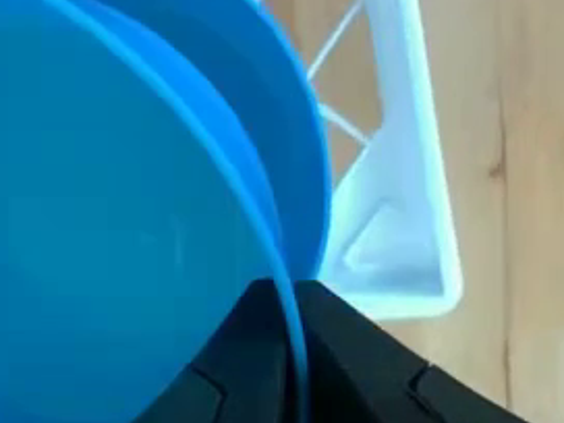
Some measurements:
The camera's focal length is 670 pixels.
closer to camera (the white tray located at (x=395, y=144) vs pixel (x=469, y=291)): white tray located at (x=395, y=144)
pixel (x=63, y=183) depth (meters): 0.133
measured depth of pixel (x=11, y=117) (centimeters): 12.8
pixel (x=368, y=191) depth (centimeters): 19.5
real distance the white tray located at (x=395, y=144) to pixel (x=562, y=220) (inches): 6.8
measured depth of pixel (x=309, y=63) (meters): 0.331
